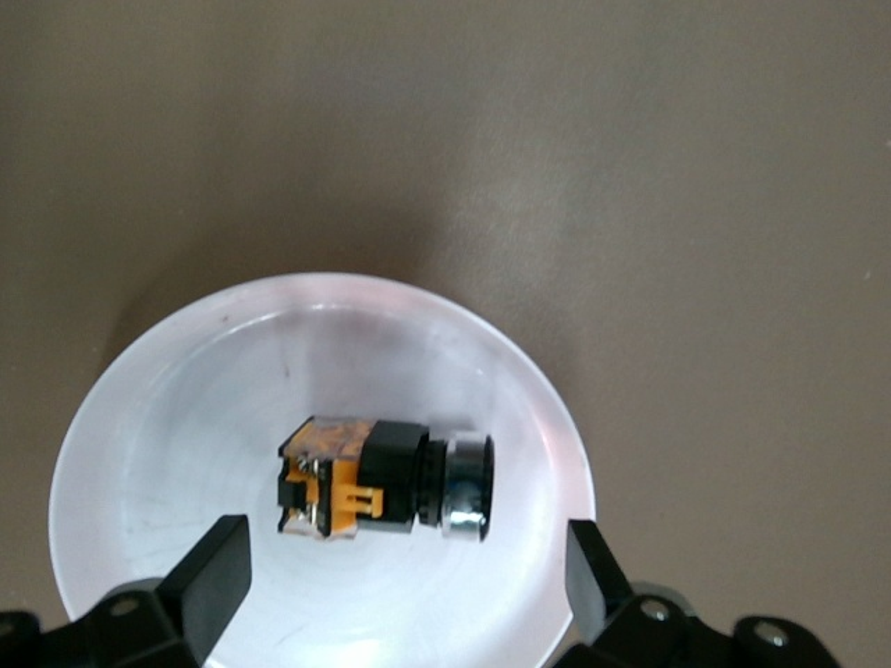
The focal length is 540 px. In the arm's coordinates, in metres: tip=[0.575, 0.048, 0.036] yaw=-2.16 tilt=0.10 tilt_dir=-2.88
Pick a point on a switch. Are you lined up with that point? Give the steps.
Switch: pixel (376, 482)
Spot straight below the gripper: (413, 524)
Error right in the image ≈ -0.011 m
Error up in the image ≈ 0.015 m
Image right, in the arm's axes = (cos(yaw), sin(yaw)) = (cos(-2.16), sin(-2.16)) = (-0.556, -0.831)
Image up, in the arm's axes = (-sin(yaw), cos(yaw)) = (0.831, -0.556)
Move = error right × image right + error up × image up = -0.011 × (-0.556, -0.831) + 0.015 × (0.831, -0.556) = (0.019, 0.001) m
Target = tip + move = (0.575, 0.048) + (0.019, 0.001) = (0.594, 0.049) m
Length of the move = √(0.019² + 0.001²) = 0.019 m
Lined up (within 0.02 m)? 0.019 < 0.02, so yes
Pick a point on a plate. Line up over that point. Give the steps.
Plate: pixel (194, 402)
Spot straight below the gripper: (413, 524)
Error right in the image ≈ -0.074 m
Error up in the image ≈ 0.033 m
Image right, in the arm's axes = (cos(yaw), sin(yaw)) = (cos(-2.16), sin(-2.16)) = (-0.556, -0.831)
Image up, in the arm's axes = (-sin(yaw), cos(yaw)) = (0.831, -0.556)
Move = error right × image right + error up × image up = -0.074 × (-0.556, -0.831) + 0.033 × (0.831, -0.556) = (0.069, 0.043) m
Target = tip + move = (0.575, 0.048) + (0.069, 0.043) = (0.644, 0.091) m
Length of the move = √(0.069² + 0.043²) = 0.081 m
Lined up before the move (within 0.02 m)? 0.081 ≥ 0.02, so no
